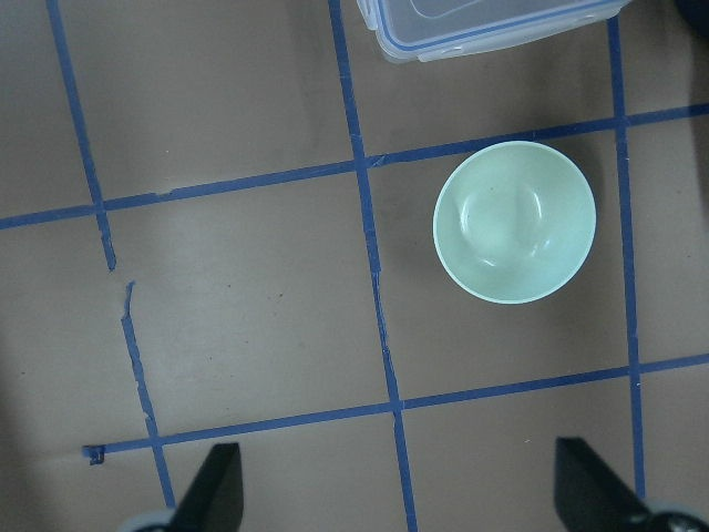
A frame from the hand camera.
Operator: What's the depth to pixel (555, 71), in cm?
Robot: Approx. 45.9cm.
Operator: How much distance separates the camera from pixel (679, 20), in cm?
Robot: Approx. 45.1cm.
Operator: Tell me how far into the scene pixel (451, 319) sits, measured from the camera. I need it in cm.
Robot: Approx. 50.1cm.
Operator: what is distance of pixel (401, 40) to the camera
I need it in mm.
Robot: Approx. 383mm.
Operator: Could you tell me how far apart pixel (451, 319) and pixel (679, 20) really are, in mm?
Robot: Approx. 335mm.
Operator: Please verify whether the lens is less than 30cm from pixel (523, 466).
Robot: No.
